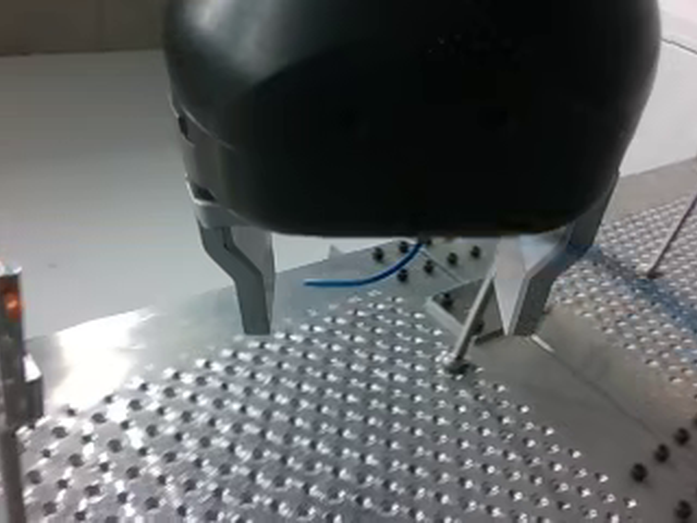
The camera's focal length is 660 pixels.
What is the distance between the camera and the post near (467, 334) (centimeters)? ~42.8 cm.
What is the distance between the camera and pixel (49, 147) (centimeters)? ~188.7 cm.
What is the distance between the camera and pixel (268, 404) (centimeters)? ~37.3 cm.
What is the distance between the camera and pixel (434, 284) (centimeters)? ~52.0 cm.
What is the distance between the camera and pixel (497, 428) (centimeters)? ~40.5 cm.
